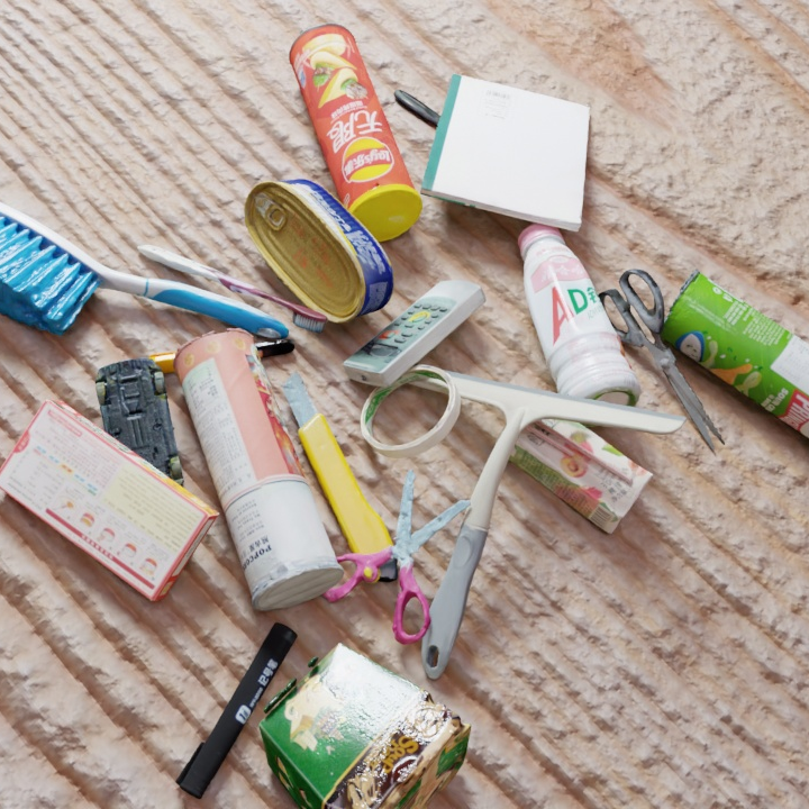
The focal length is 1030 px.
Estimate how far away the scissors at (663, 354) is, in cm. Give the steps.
Edge pixels: (623, 272), (711, 450)
True size across the line of sight ≈ 17.4 cm
Apparent size = √((711 - 623)² + (450 - 272)²) = 199 px
Depth = focal length × true size / apparent size = 1030 × 17.4 / 199 = 90.1 cm
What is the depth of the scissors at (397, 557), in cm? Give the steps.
Edge pixels: (468, 501), (394, 638)
True size across the line of sight ≈ 11.7 cm
Apparent size = √((468 - 394)² + (638 - 501)²) = 156 px
Depth = focal length × true size / apparent size = 1030 × 11.7 / 156 = 77.2 cm
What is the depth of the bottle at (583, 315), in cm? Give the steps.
Edge pixels: (536, 223), (614, 403)
True size across the line of sight ≈ 17.3 cm
Apparent size = √((614 - 536)² + (403 - 223)²) = 196 px
Depth = focal length × true size / apparent size = 1030 × 17.3 / 196 = 90.9 cm
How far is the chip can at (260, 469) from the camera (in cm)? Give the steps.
Edge pixels: (212, 333), (301, 604)
True size across the line of sight ≈ 22.0 cm
Apparent size = √((301 - 212)² + (604 - 333)²) = 285 px
Depth = focal length × true size / apparent size = 1030 × 22.0 / 285 = 79.5 cm
